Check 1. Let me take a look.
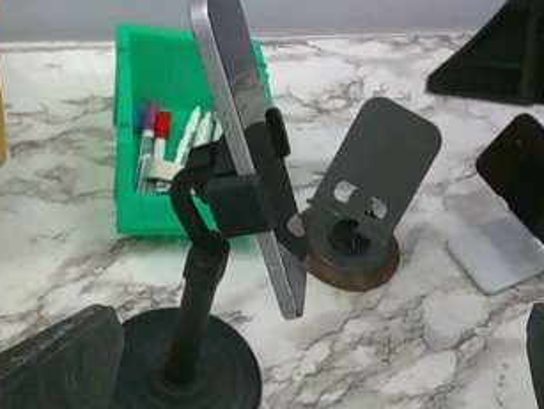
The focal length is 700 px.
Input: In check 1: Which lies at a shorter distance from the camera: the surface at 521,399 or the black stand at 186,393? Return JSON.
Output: {"value": "black stand at 186,393"}
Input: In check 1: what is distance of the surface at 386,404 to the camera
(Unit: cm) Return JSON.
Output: {"value_cm": 49.0}
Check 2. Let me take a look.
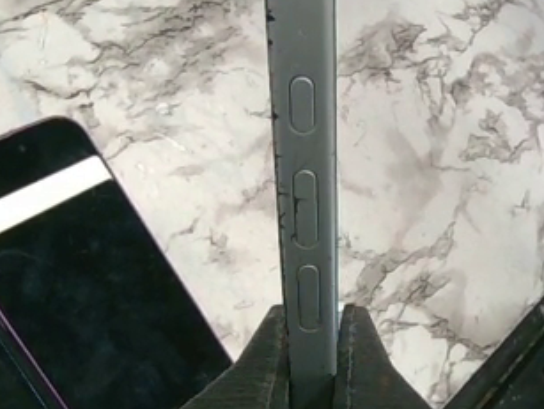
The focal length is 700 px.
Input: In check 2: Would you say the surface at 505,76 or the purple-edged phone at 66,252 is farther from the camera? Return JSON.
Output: {"value": "surface at 505,76"}
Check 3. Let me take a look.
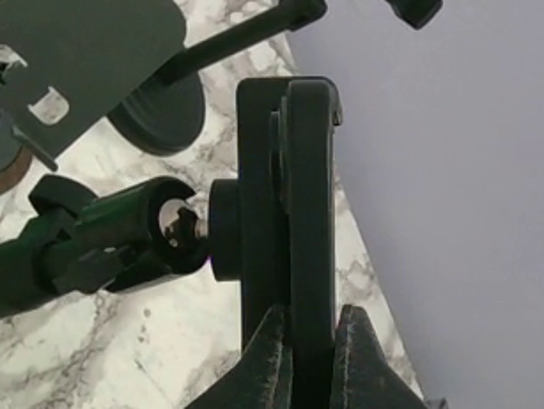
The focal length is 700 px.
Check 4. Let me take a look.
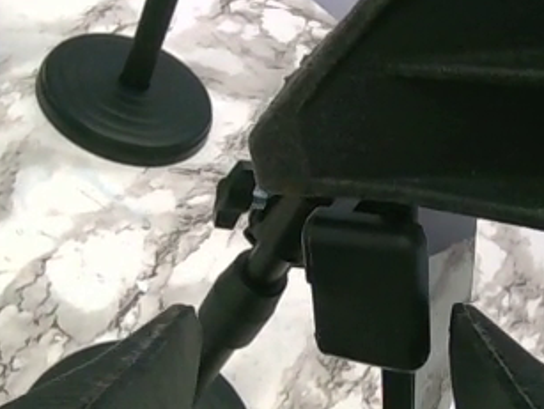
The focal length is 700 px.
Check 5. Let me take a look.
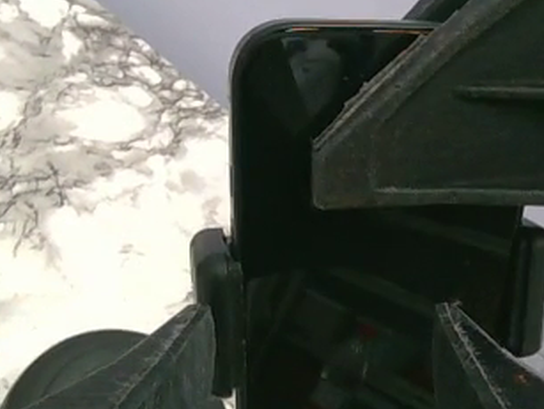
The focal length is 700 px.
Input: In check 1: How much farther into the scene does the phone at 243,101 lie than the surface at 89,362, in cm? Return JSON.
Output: {"value_cm": 15.4}
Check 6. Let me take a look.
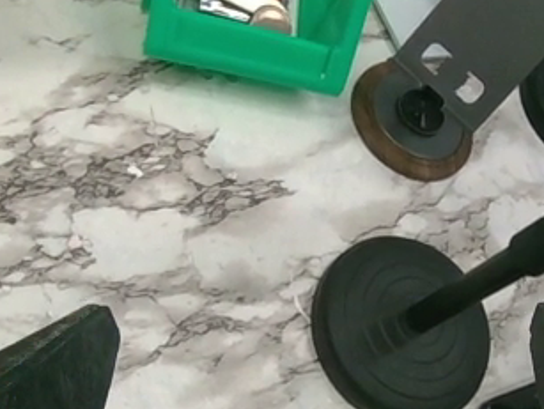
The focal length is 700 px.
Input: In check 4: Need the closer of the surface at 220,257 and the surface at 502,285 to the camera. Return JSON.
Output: {"value": "surface at 220,257"}
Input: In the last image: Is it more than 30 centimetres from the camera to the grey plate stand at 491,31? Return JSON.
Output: {"value": true}
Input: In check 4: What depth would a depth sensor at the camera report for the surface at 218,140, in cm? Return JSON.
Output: {"value_cm": 49.3}
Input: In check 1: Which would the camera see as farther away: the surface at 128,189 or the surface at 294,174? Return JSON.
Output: {"value": "surface at 294,174"}
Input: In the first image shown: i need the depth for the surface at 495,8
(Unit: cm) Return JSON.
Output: {"value_cm": 89.8}
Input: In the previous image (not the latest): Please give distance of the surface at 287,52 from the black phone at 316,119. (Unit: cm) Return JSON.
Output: {"value_cm": 1.5}
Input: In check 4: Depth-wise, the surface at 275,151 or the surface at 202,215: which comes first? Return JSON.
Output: {"value": "surface at 275,151"}
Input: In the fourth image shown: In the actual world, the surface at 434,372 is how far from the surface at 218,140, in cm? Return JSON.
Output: {"value_cm": 34.8}
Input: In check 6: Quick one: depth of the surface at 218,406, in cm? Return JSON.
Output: {"value_cm": 34.6}
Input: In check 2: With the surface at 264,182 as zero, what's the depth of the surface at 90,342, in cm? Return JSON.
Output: {"value_cm": -8.5}
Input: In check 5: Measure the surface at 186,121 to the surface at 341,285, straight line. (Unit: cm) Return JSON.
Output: {"value_cm": 46.3}
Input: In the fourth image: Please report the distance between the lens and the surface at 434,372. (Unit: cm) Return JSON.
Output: {"value_cm": 16.4}
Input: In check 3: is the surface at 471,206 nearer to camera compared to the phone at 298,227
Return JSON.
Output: {"value": false}
